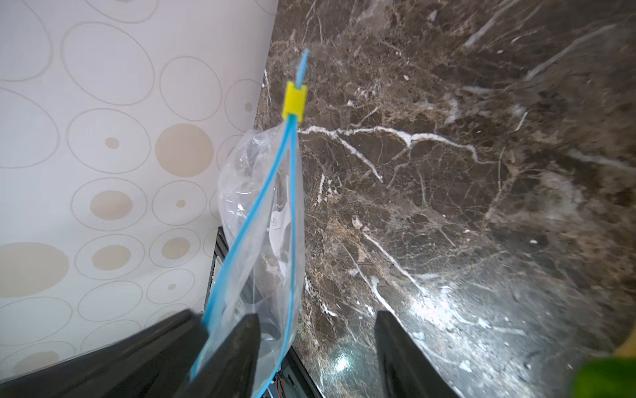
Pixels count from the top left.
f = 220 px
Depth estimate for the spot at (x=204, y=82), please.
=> 425 mm
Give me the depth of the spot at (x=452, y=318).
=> 192 mm
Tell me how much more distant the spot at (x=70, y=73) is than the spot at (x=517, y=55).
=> 156 mm
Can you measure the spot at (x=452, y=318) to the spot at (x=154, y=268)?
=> 596 mm
